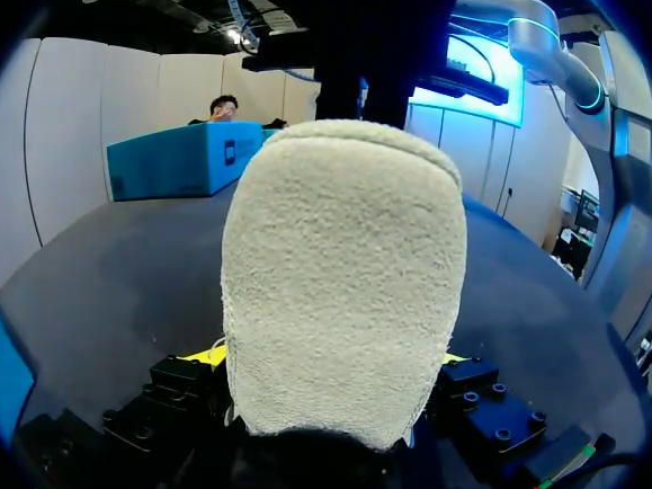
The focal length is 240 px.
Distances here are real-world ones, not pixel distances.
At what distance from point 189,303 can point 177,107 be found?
8.912 ft

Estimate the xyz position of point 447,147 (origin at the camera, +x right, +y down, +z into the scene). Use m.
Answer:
(1.125, -0.918, 1.879)

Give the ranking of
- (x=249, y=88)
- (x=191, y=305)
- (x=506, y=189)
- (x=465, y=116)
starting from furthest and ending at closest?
(x=249, y=88)
(x=506, y=189)
(x=465, y=116)
(x=191, y=305)

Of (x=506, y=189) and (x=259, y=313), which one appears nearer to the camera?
(x=259, y=313)

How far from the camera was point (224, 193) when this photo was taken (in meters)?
0.43

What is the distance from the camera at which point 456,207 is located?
0.164 ft

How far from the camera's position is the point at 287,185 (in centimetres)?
5.0

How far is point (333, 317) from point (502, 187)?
2.65 m

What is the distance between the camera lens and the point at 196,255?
8.92 inches

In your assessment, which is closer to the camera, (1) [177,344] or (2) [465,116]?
(1) [177,344]

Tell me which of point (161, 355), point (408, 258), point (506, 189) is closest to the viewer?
point (408, 258)

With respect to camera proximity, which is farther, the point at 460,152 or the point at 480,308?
the point at 460,152

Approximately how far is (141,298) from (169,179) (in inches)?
12.78

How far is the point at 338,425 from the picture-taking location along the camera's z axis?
52mm

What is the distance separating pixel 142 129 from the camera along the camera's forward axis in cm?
163.8

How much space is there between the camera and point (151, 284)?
17.5 cm

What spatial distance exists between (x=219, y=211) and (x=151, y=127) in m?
2.41

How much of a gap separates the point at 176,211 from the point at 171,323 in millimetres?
266

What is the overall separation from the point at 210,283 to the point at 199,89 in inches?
111.41

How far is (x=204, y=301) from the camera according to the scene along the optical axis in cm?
16.8

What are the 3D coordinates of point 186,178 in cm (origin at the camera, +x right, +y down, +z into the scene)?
(-26.6, -12.9, 38.7)

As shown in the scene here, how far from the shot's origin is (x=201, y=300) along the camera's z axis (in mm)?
168

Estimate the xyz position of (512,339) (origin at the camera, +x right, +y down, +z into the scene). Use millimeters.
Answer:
(158, 78, 143)
